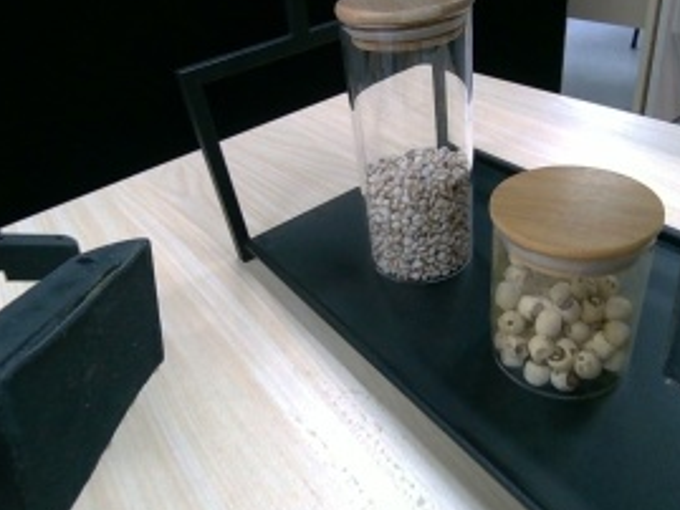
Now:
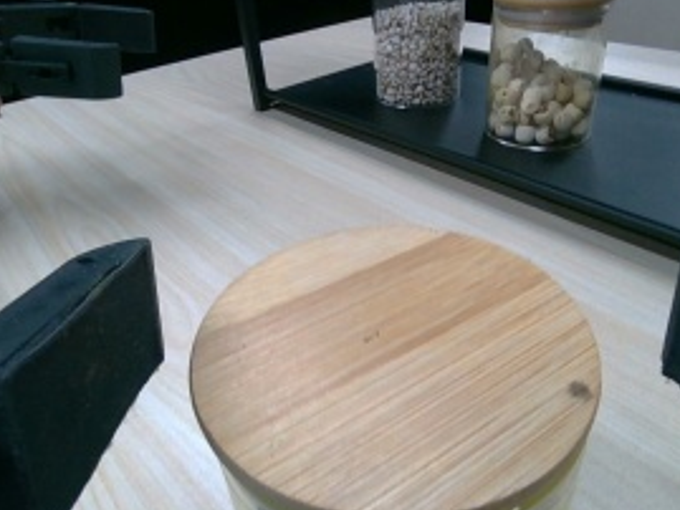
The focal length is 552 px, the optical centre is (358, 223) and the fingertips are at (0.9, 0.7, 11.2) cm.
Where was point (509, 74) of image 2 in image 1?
[517, 291]
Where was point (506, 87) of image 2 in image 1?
[513, 310]
